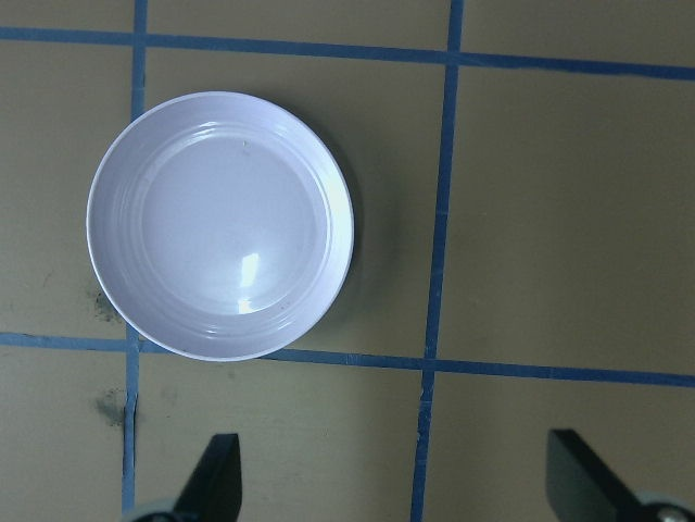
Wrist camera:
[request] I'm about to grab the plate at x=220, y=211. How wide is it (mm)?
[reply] About 200 mm across.
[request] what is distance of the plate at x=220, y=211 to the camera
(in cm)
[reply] It's about 39.7 cm away.
